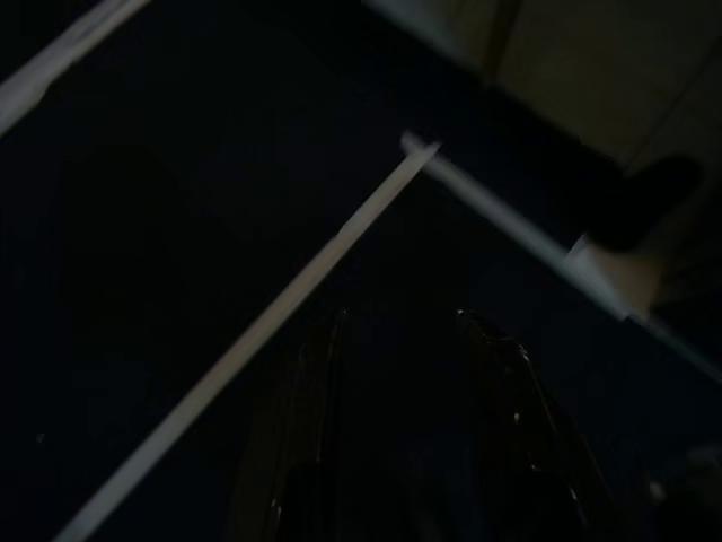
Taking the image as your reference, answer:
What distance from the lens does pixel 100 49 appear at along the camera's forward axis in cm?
59.7

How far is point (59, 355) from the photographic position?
19.20 inches

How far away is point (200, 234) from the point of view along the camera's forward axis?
0.53 m

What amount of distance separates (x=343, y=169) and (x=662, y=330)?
0.41 meters

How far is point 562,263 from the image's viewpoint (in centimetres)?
53.6

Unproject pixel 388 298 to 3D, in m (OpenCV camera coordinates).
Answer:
(0.025, 0.032, 0.515)

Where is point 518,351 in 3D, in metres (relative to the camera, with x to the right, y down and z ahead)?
(0.029, 0.016, 0.088)

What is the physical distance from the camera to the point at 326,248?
20.81 inches

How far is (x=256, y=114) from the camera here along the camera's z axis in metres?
0.58

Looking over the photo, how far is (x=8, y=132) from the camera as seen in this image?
0.56 m

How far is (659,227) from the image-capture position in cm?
55.4

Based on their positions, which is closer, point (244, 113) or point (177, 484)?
point (177, 484)

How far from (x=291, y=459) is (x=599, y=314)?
0.54 meters

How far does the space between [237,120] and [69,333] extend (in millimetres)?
313

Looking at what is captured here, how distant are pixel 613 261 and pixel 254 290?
0.42 metres

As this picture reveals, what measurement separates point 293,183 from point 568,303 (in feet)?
1.15

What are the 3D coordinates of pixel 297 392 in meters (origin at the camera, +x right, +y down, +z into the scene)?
(-0.011, 0.020, 0.077)

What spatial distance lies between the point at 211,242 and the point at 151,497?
0.27 metres

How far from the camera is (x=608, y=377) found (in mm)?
503

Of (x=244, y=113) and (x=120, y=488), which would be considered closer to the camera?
(x=120, y=488)

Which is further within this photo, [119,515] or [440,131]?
[440,131]
